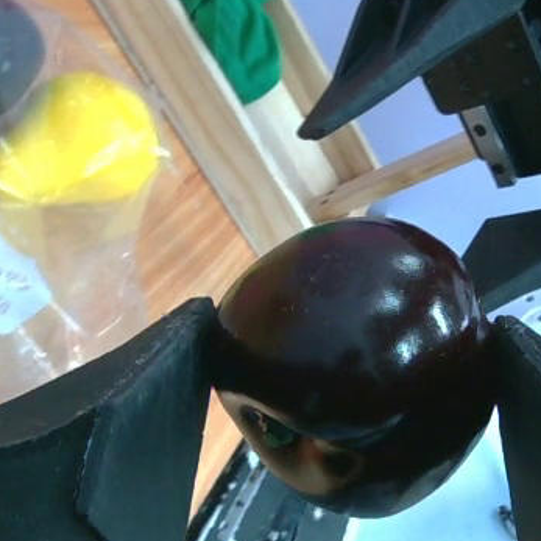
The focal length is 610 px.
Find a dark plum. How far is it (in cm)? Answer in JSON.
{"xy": [356, 381], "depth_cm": 10.6}
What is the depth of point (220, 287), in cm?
45.5
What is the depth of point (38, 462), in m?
0.06
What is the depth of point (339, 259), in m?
0.12
